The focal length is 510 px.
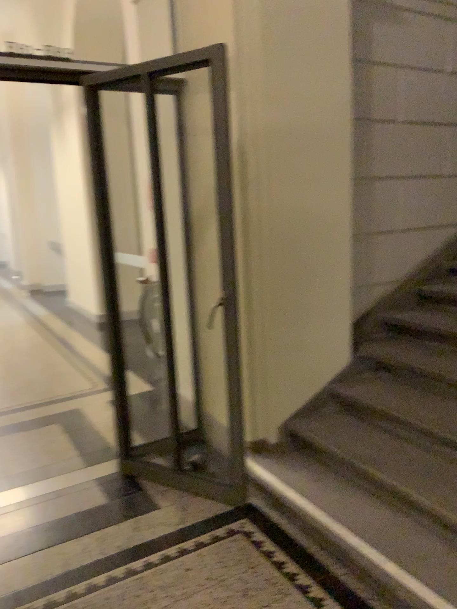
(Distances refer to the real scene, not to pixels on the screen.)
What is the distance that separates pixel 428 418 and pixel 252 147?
1538 mm

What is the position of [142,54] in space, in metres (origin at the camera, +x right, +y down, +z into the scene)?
(-0.61, -1.75, 3.61)

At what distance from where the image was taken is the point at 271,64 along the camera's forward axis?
95.8 inches

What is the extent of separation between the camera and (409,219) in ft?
11.6

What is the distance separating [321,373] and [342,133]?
1.31 metres

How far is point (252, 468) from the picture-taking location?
8.52 ft

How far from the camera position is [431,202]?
364 centimetres

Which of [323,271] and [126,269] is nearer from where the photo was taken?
[323,271]

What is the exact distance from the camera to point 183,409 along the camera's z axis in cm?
331

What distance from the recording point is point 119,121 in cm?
470

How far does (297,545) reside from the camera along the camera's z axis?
222 centimetres

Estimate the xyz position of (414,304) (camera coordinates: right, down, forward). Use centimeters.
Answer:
(121, 1, 333)

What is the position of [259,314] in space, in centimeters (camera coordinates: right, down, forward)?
(15, 6, 261)

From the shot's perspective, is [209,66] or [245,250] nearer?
[209,66]

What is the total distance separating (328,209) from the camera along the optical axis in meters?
2.73

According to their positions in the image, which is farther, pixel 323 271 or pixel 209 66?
pixel 323 271

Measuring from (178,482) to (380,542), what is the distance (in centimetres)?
112

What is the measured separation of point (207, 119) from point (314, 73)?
593mm

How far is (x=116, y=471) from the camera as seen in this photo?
2898 millimetres

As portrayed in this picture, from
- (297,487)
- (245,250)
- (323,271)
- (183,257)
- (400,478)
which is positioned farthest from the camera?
(183,257)

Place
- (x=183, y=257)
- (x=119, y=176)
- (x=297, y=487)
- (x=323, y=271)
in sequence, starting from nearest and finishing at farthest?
(x=297, y=487), (x=323, y=271), (x=183, y=257), (x=119, y=176)

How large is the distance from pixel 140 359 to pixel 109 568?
2.57 meters

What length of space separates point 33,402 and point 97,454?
3.81ft
